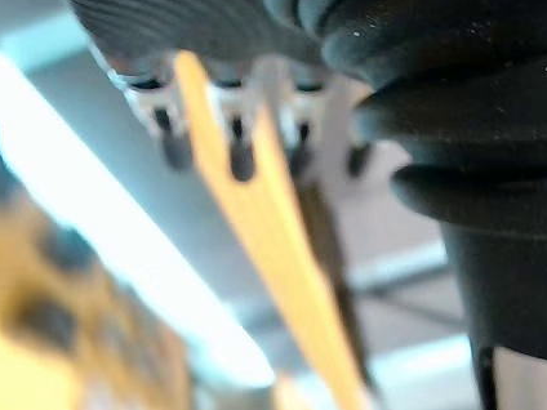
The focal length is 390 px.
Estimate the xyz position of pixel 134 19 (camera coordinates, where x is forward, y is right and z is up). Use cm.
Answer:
(9.6, -3.3, 4.3)

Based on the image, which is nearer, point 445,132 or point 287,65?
point 445,132

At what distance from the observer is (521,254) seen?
0.06 meters

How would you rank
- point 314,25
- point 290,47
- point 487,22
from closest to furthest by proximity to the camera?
point 487,22 < point 314,25 < point 290,47

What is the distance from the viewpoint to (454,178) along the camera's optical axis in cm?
6.7

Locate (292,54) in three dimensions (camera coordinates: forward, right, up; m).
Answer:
(0.115, 0.005, 0.041)

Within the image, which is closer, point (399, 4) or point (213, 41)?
point (399, 4)

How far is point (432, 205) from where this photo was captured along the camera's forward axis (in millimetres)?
71

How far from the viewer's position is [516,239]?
0.207 ft

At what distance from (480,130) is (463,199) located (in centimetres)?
1.3

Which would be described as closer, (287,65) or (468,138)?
(468,138)

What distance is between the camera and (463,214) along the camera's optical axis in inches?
2.56

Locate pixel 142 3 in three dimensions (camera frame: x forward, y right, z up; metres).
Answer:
(0.091, -0.029, 0.044)

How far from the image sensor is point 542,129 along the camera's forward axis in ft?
0.17

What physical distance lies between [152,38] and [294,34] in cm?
3.7

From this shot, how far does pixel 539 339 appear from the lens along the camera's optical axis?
2.55 inches

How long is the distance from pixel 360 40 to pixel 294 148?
101 millimetres

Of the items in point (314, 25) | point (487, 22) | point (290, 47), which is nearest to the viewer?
point (487, 22)

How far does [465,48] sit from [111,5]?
7.4cm

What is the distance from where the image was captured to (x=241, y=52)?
11.2 centimetres

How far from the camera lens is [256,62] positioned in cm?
12.0

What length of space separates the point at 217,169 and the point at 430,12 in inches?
10.54
